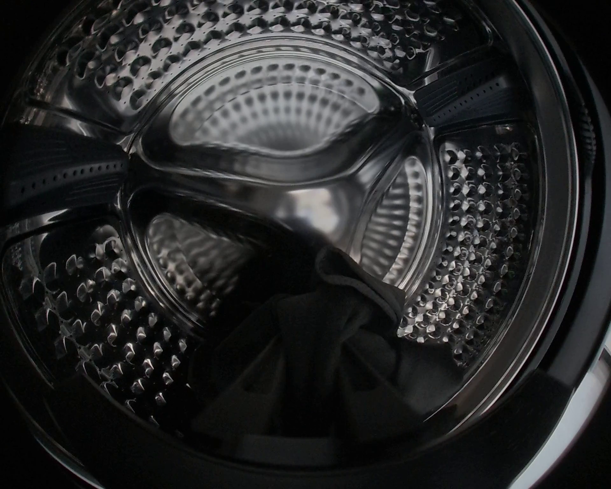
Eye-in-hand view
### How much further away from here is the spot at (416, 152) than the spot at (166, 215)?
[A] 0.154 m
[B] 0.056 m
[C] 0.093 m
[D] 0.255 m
[B] 0.056 m

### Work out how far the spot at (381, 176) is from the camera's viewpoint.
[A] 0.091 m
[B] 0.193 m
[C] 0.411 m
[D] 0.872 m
[B] 0.193 m

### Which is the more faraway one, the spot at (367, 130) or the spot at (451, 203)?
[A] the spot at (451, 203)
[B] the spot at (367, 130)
[A] the spot at (451, 203)

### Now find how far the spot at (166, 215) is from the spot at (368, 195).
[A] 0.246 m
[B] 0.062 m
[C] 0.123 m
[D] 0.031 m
[A] 0.246 m

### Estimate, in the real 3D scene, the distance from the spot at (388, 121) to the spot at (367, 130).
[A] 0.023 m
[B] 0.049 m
[B] 0.049 m

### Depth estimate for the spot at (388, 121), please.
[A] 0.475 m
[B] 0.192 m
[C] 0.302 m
[B] 0.192 m

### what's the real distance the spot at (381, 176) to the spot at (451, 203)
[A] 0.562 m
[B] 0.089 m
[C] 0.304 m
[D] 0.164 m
[D] 0.164 m

